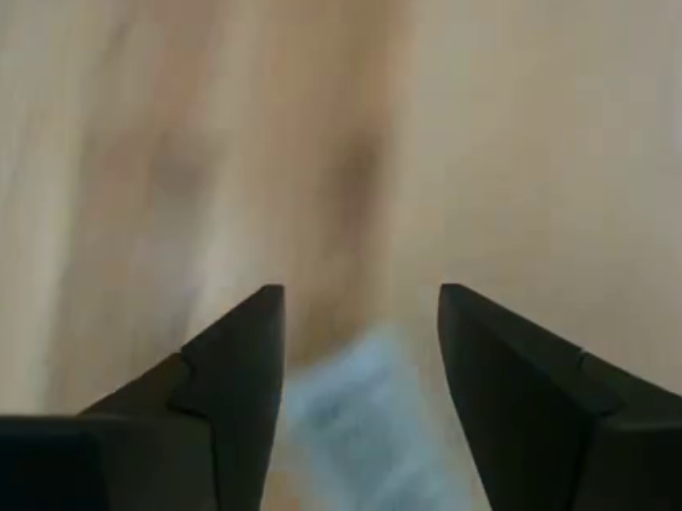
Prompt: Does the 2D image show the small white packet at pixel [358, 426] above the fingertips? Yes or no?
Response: No

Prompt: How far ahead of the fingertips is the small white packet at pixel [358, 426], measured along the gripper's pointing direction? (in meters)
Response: 0.008 meters

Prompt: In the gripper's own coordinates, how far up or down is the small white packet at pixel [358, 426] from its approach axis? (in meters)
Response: 0.036 meters down

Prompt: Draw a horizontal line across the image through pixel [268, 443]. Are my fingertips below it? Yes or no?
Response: No

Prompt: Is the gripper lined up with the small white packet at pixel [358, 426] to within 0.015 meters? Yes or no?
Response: No

